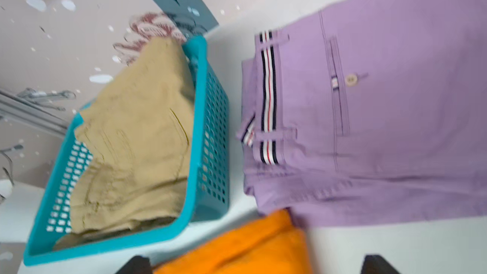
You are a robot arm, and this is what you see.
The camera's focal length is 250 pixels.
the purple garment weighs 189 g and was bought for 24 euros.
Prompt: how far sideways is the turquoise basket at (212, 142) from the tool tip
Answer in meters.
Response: Best guess: 0.052 meters left.

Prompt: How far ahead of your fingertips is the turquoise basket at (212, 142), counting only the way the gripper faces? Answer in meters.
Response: 0.211 meters forward.

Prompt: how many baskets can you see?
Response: just one

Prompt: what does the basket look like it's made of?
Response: plastic

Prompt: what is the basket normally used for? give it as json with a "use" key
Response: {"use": "holding or carrying things like laundry"}

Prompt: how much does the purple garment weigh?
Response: 189 g

